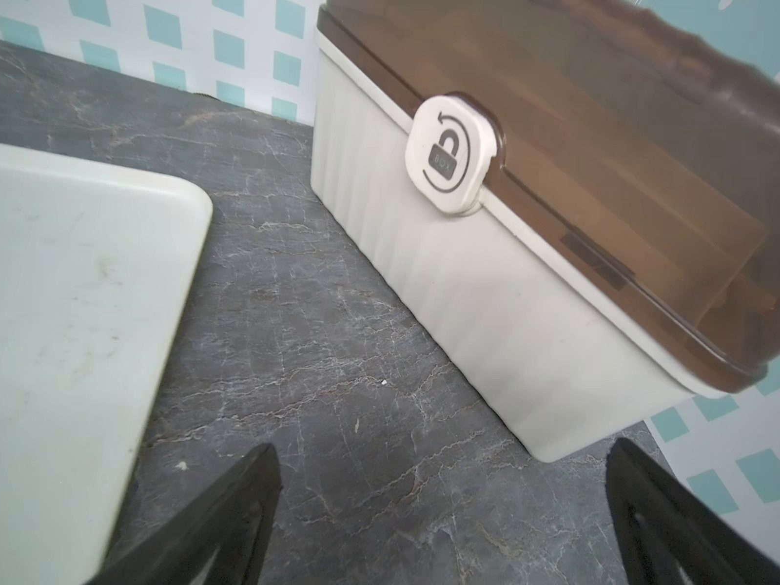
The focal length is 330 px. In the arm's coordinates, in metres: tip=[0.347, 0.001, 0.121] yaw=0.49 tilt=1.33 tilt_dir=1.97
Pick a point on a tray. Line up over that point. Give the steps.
Tray: at (68, 284)
Spot straight below the gripper: (358, 557)
Offset right in the picture ≈ -0.193 m
Offset up in the picture ≈ 0.102 m
Picture right, in the arm's axes = (cos(yaw), sin(yaw)) = (cos(0.49), sin(0.49)) = (0.882, 0.471)
Picture up, in the arm's axes = (-sin(yaw), cos(yaw)) = (-0.471, 0.882)
Move = offset right × picture right + offset up × picture up = -0.193 × (0.882, 0.471) + 0.102 × (-0.471, 0.882) = (-0.218, -0.001) m
Goal = tip + move = (0.347, 0.001) + (-0.218, -0.001) = (0.129, 0.000) m
Length of the move = √((-0.218)² + (-0.001)²) = 0.218 m
Lined up before the move (within 0.02 m)? 0.218 ≥ 0.02, so no
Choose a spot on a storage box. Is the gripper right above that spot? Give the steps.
Storage box: at (483, 303)
Spot straight below the gripper: (358, 557)
Offset right in the picture ≈ 0.039 m
Offset up in the picture ≈ 0.105 m
Picture right, in the arm's axes = (cos(yaw), sin(yaw)) = (cos(0.49), sin(0.49)) = (0.882, 0.471)
Picture up, in the arm's axes = (-sin(yaw), cos(yaw)) = (-0.471, 0.882)
Move = offset right × picture right + offset up × picture up = 0.039 × (0.882, 0.471) + 0.105 × (-0.471, 0.882) = (-0.015, 0.111) m
Goal = tip + move = (0.347, 0.001) + (-0.015, 0.111) = (0.332, 0.112) m
Length of the move = √((-0.015)² + 0.111²) = 0.112 m
Lined up (within 0.02 m)? 0.112 ≥ 0.02, so no
